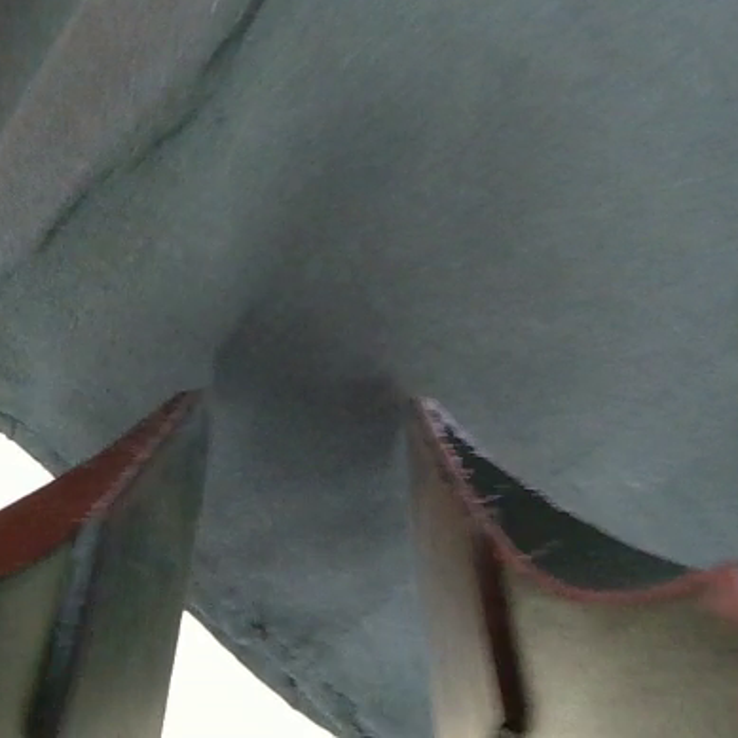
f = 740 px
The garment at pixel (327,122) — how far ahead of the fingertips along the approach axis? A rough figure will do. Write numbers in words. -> Four centimetres.
